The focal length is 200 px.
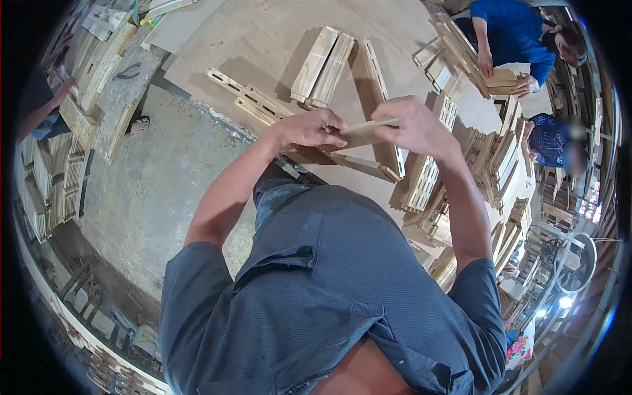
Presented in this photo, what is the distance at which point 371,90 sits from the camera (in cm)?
51.9

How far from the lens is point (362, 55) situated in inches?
19.31

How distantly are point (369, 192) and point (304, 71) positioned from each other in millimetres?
390

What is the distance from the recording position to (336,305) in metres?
0.182

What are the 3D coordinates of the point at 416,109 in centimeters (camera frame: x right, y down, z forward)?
(13.2, -11.5, 24.3)

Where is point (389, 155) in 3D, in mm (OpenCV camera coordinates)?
(209, -113, 598)

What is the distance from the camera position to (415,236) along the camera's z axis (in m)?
0.708

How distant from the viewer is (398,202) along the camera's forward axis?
25.39 inches

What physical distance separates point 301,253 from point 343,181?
15.08 inches

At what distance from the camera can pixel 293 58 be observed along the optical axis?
0.445m

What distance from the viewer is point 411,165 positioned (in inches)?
24.34

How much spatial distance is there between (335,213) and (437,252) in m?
0.737

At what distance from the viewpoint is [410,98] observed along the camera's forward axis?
250 mm

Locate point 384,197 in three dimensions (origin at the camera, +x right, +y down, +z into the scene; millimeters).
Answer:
(202, 17, 633)

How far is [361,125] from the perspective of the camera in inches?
13.47

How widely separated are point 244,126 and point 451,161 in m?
0.461

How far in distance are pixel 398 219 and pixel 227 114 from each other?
24.43 inches
